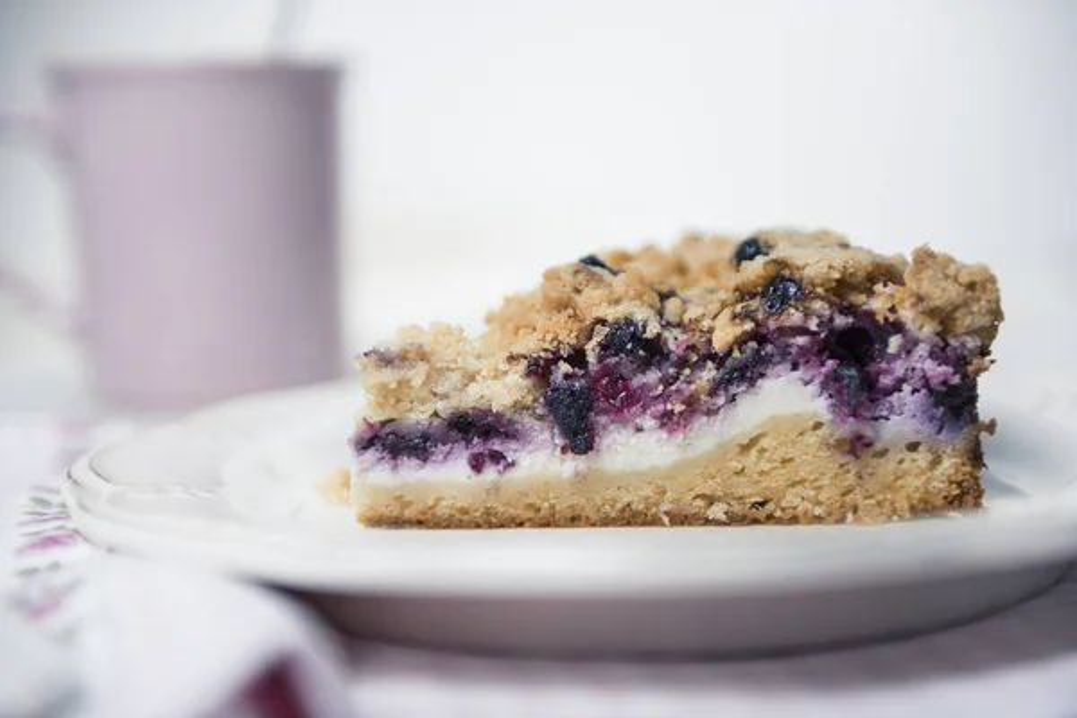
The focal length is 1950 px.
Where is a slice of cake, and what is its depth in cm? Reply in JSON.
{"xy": [691, 394], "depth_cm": 33.2}
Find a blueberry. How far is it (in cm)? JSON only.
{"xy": [571, 411], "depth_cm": 33.1}
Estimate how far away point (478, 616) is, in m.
0.28
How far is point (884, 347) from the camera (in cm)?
32.9
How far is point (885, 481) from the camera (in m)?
0.33
